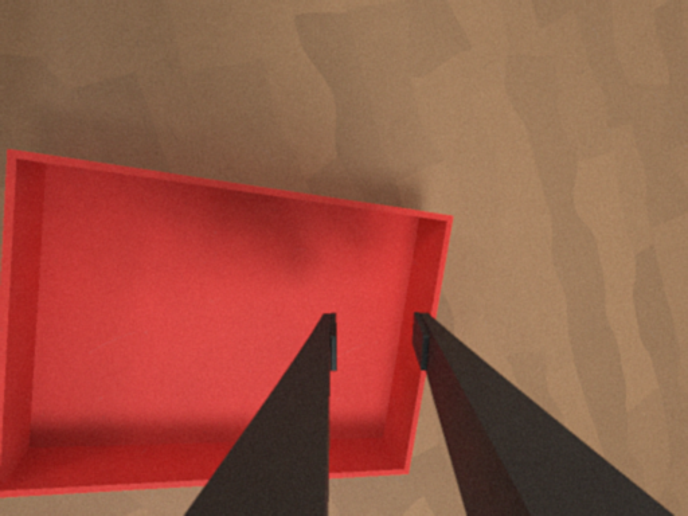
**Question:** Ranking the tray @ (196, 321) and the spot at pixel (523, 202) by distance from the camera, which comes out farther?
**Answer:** the spot at pixel (523, 202)

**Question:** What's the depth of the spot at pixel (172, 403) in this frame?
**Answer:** roughly 18.2 centimeters

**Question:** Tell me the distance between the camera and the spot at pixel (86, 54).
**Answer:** roughly 15.6 centimeters

